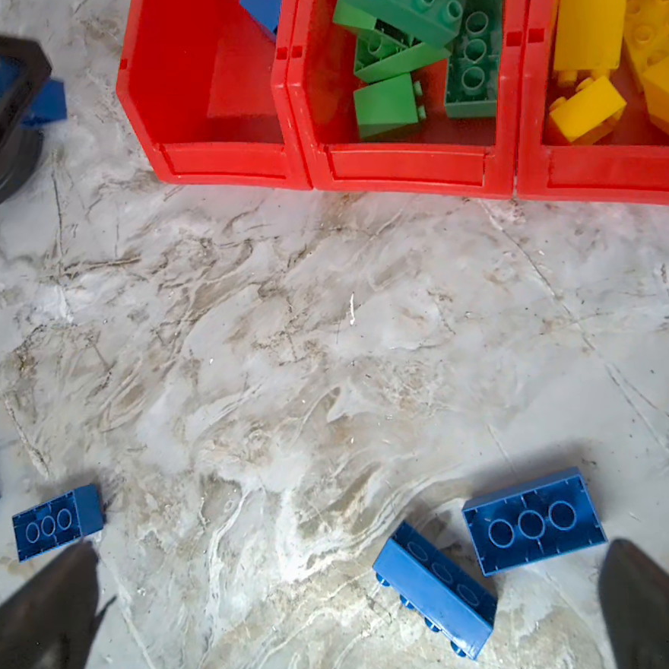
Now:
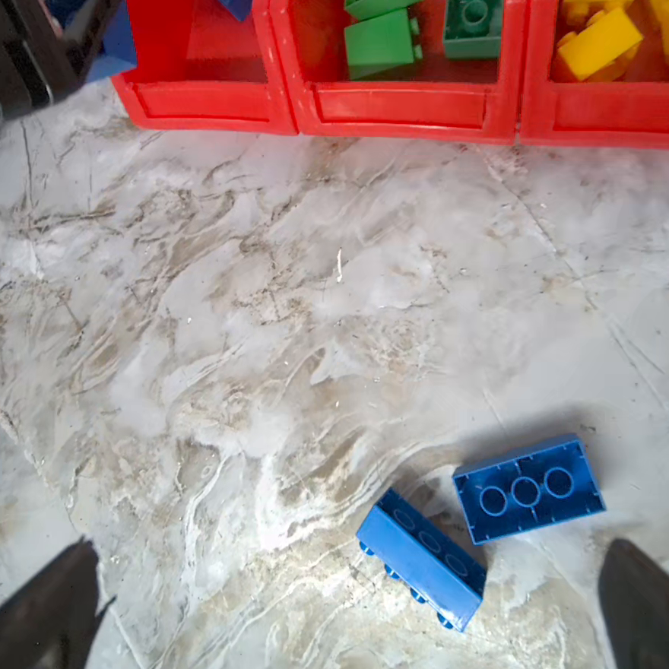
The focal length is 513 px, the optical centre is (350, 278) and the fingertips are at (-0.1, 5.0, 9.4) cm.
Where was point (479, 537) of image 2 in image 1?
[488, 568]
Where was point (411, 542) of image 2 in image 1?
[425, 573]
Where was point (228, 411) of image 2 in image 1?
[249, 448]
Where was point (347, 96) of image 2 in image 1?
[358, 156]
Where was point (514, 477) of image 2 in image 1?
[520, 510]
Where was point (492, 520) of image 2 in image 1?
[500, 551]
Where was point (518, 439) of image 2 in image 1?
[523, 473]
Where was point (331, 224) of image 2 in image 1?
[343, 270]
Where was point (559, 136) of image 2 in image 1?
[553, 192]
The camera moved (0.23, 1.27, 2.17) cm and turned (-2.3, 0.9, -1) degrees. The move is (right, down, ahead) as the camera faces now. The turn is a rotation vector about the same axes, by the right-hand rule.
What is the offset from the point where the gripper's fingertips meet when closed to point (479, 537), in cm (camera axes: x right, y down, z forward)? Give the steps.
In image 1: (488, 568)
Lens distortion: small
Corrected for the turn = (488, 568) rotated by (2.3, -0.9, 1) degrees = (472, 543)
Shift in x = 472 - 479 = -7 px, too small to triangulate
Depth ≈ 25.3 cm
Right of the camera ≈ 6.4 cm
Down from the camera ≈ 12.0 cm
From the fingertips = (right, down, depth) - fingertips = (6.4, 12.0, 25.3) - (-0.1, 5.0, 9.4) = (6.5, 7.0, 15.9) cm
Would closing now pinch that exact spot? no
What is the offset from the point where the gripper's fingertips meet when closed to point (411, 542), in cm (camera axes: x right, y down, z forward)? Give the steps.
In image 1: (425, 573)
Lens distortion: small
Corrected for the turn = (425, 573) rotated by (2.3, -0.9, 1) degrees = (410, 547)
Shift in y = 547 - 542 = 5 px, too small to triangulate
Depth ≈ 25.2 cm
Right of the camera ≈ 3.0 cm
Down from the camera ≈ 12.2 cm
From the fingertips = (right, down, depth) - fingertips = (3.0, 12.2, 25.2) - (-0.1, 5.0, 9.4) = (3.1, 7.2, 15.8) cm
Would closing now pinch that exact spot? no
